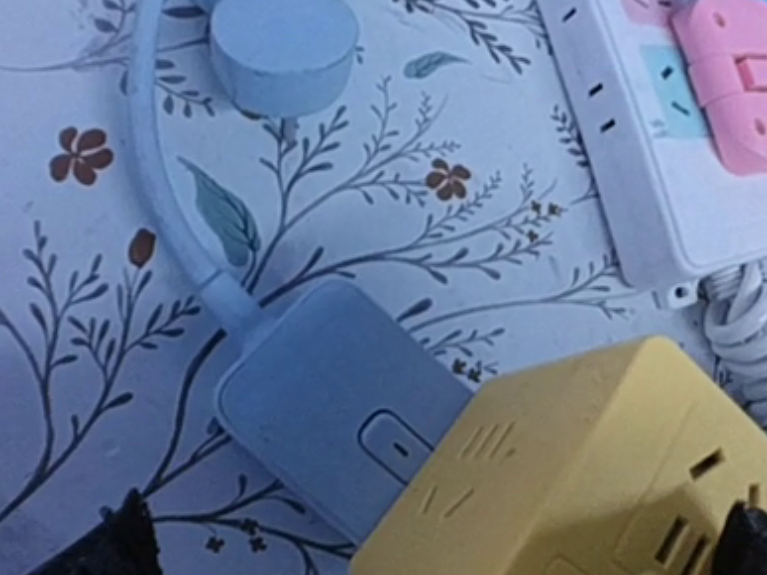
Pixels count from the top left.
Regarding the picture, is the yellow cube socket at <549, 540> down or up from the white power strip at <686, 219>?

down

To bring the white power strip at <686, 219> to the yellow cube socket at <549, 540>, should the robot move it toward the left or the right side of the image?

left

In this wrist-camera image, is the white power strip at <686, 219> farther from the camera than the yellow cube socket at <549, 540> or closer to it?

farther

